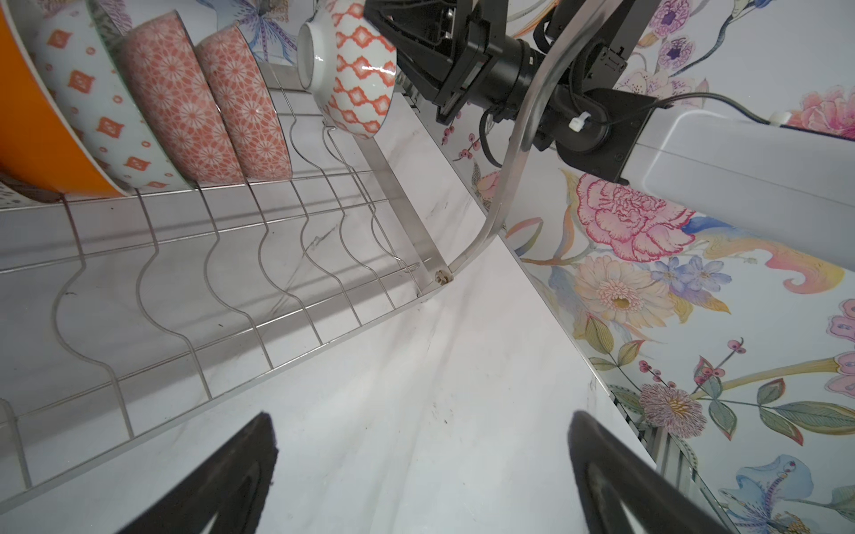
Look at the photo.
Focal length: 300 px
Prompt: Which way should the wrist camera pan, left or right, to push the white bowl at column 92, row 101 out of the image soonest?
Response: Right.

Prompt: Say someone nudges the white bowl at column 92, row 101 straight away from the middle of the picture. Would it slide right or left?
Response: Left.

